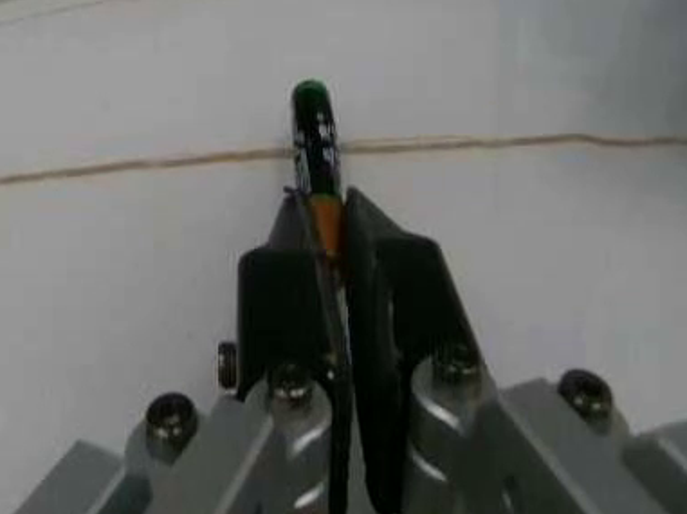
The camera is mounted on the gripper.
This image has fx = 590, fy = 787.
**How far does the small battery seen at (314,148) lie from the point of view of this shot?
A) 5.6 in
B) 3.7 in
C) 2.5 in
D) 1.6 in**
A

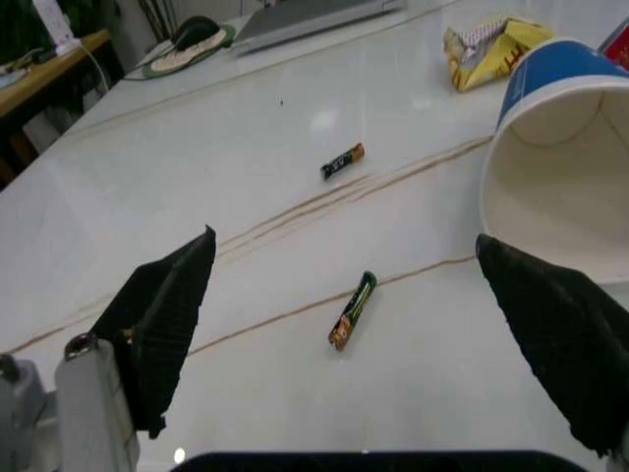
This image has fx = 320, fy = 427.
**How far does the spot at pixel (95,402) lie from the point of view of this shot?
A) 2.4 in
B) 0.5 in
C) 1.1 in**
A

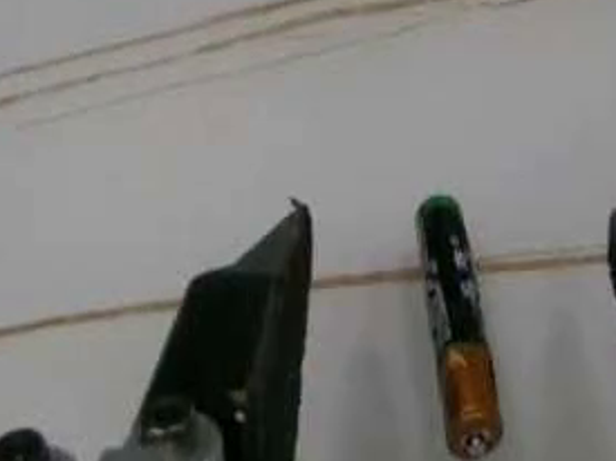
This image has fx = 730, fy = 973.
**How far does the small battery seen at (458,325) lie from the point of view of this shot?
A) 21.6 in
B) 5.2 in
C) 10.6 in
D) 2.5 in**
B

